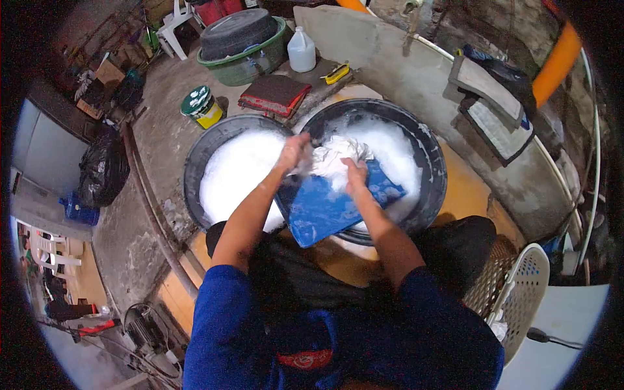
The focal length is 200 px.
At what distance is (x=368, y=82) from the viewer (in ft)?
2.973

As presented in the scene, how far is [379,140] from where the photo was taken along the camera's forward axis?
74.5 centimetres

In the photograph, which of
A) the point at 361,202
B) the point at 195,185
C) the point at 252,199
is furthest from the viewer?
the point at 195,185

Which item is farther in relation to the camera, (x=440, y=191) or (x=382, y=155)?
(x=382, y=155)

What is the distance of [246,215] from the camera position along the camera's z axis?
1.103ft

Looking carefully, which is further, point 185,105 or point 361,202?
point 185,105

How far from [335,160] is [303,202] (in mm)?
160

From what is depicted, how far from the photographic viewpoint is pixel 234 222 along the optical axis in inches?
12.59

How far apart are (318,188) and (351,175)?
0.102 m

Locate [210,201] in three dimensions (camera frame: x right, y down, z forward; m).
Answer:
(-0.434, 0.027, 0.727)

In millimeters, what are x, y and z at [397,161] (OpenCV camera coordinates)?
(324, -131, 750)

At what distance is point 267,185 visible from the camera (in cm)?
41.3

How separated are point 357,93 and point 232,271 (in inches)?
38.01

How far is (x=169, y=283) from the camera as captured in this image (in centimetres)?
75.6

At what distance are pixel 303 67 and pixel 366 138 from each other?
0.544m

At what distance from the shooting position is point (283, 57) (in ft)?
2.912

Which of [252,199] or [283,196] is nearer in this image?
[252,199]

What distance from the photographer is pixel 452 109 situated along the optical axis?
0.649 metres

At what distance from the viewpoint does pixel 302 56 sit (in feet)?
2.745

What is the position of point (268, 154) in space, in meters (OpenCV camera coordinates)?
(-0.187, -0.154, 0.747)

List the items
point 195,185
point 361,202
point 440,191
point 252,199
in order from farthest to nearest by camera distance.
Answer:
point 195,185 > point 440,191 > point 361,202 > point 252,199

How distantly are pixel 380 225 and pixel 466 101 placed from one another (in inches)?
24.62

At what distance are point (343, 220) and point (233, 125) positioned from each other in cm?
58.9
